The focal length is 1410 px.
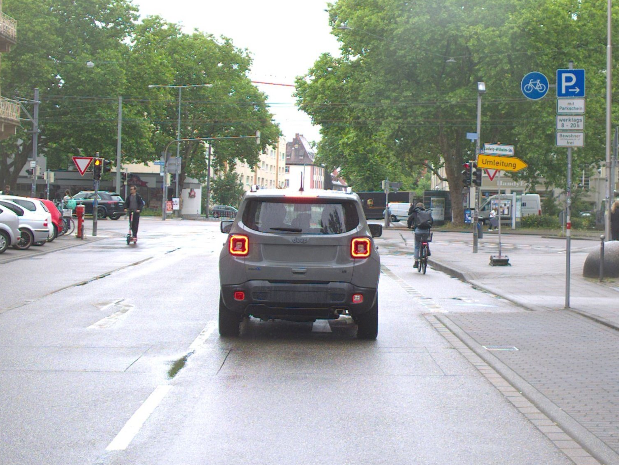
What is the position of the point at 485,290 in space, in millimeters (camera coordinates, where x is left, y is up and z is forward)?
(-3261, -1066, 26121)

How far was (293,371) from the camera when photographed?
41.9 feet

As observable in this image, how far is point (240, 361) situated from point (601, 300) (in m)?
11.1

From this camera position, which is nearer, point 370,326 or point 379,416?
point 379,416

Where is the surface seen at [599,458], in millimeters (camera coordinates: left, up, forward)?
(-1726, -1336, 8393)

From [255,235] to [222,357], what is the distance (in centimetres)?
171

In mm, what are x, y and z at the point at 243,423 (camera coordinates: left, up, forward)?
(449, -1294, 9647)

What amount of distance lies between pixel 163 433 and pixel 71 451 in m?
0.79

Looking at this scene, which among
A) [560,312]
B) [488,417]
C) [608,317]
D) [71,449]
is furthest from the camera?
[560,312]

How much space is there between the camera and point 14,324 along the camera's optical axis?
16.6 meters

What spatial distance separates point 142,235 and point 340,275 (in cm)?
3486

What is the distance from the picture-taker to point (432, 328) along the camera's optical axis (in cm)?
1729

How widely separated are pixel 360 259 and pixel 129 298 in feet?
22.8

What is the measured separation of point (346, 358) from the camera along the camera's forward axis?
14.0 meters

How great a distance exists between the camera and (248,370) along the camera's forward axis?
41.7 ft

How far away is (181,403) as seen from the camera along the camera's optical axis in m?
10.5

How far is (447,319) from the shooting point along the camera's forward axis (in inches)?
737

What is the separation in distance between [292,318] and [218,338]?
919 millimetres

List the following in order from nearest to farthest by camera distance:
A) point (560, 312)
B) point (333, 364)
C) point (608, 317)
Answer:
point (333, 364) → point (608, 317) → point (560, 312)

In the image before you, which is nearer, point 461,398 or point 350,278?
point 461,398

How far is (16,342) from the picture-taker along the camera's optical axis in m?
14.8

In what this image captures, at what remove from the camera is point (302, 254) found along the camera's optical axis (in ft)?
49.7

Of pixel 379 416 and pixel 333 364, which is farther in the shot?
pixel 333 364
